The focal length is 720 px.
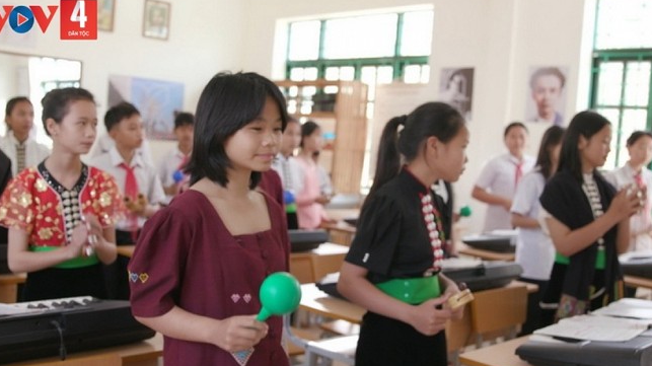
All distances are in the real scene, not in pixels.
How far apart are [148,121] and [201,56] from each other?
120 cm

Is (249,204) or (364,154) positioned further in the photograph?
(364,154)

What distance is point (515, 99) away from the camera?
6.97 meters

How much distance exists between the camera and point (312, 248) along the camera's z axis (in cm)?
405

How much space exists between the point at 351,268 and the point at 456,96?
5.63 meters

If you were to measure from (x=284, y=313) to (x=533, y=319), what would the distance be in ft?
8.06

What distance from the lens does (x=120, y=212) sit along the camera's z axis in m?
2.51

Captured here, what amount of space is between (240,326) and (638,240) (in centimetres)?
455

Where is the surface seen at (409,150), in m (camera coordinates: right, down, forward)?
(0.24, -0.09, 2.06)

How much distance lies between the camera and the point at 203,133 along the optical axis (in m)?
1.40

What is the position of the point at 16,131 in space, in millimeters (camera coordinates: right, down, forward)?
(-2161, -362, 5026)

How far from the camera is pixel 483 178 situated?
5.41m

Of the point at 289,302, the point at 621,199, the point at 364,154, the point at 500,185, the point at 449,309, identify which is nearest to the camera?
the point at 289,302

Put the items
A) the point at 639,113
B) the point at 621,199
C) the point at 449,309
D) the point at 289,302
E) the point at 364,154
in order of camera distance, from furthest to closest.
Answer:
the point at 364,154, the point at 639,113, the point at 621,199, the point at 449,309, the point at 289,302

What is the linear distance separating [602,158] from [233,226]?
6.11 ft

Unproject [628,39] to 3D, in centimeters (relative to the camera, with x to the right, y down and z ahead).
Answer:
(274, -131, 651)

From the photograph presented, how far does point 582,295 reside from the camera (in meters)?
2.72

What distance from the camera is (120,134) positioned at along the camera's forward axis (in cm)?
384

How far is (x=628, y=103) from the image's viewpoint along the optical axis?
21.4 feet

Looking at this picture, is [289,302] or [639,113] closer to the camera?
[289,302]

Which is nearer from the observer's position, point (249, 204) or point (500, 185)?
point (249, 204)

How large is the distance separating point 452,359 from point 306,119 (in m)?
5.77

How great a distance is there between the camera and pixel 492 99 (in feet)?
23.2
